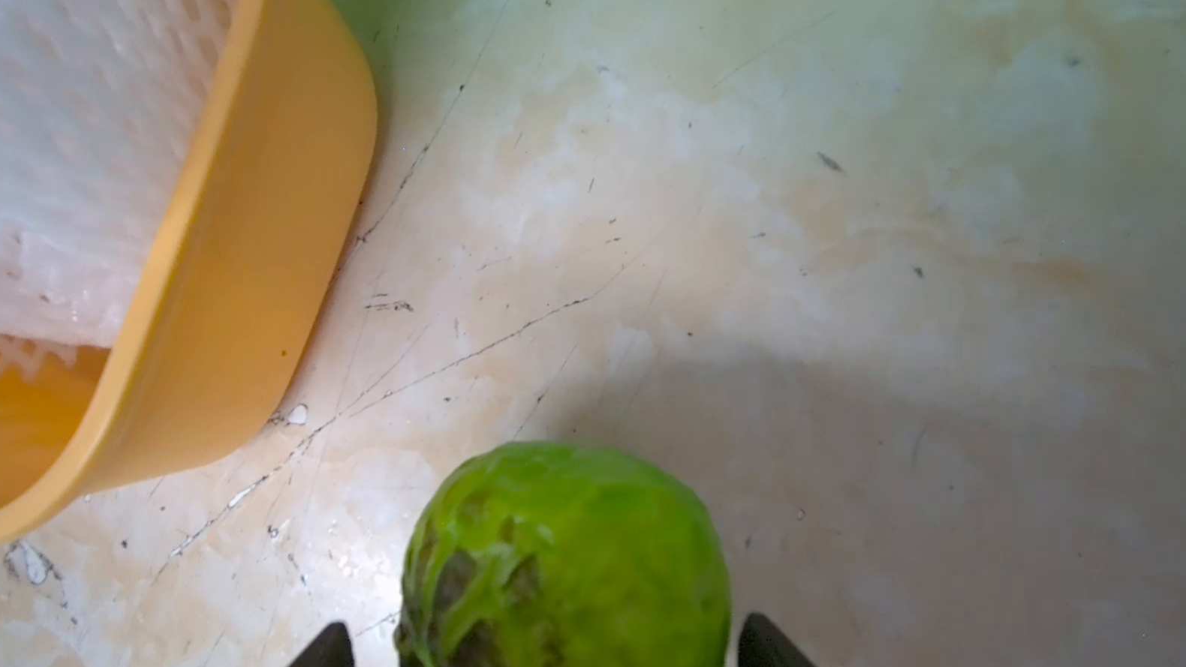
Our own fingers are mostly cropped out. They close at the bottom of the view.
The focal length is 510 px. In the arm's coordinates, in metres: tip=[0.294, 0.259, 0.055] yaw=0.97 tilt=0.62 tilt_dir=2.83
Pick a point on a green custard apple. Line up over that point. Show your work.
Green custard apple: pixel (564, 626)
Going straight down, the gripper lands at: (539, 658)
Error right in the image ≈ 0.007 m
Error up in the image ≈ 0.012 m
Image right, in the arm's axes = (cos(yaw), sin(yaw)) = (cos(0.97), sin(0.97)) = (0.565, 0.825)
Image up, in the arm's axes = (-sin(yaw), cos(yaw)) = (-0.825, 0.565)
Move = error right × image right + error up × image up = 0.007 × (0.565, 0.825) + 0.012 × (-0.825, 0.565) = (-0.006, 0.013) m
Target = tip + move = (0.294, 0.259) + (-0.006, 0.013) = (0.288, 0.272) m
Length of the move = √((-0.006)² + 0.013²) = 0.014 m
Lined up to begin with (within 0.02 m)? 0.014 < 0.02, so yes
